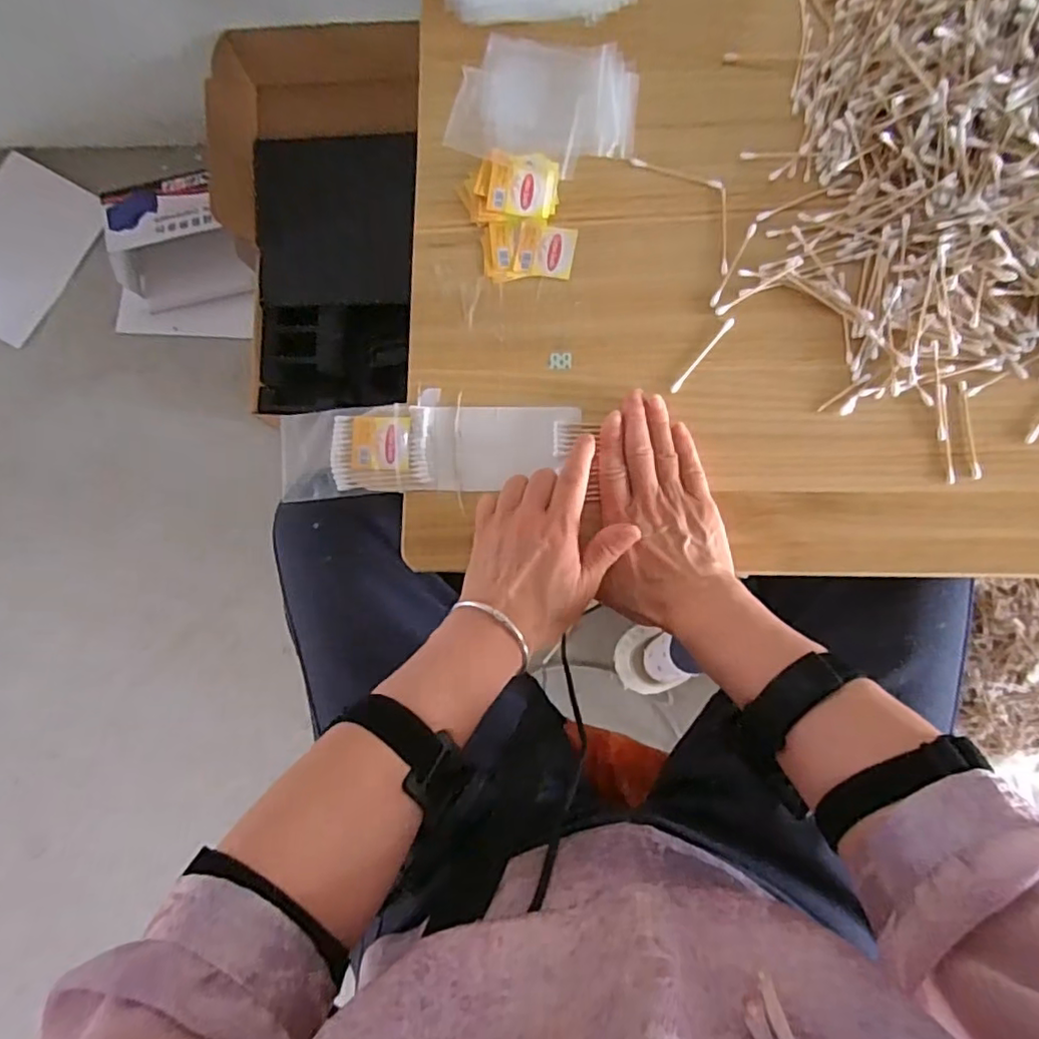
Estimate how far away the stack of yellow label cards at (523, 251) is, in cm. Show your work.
Edge pixels: (482, 251), (575, 251)
Physical span ~ 7.4 cm
Span in pixels = 575 - 482 = 93 px
Focal length ~ 600 px
Distance = focal length * physical span / span in pixels = 600 * 7.4 / 93 = 47.7 cm
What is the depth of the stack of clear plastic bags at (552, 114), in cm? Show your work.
Edge pixels: (451, 107), (636, 107)
Physical span ~ 14.7 cm
Span in pixels = 636 - 451 = 185 px
Distance = focal length * physical span / span in pixels = 600 * 14.7 / 185 = 47.7 cm
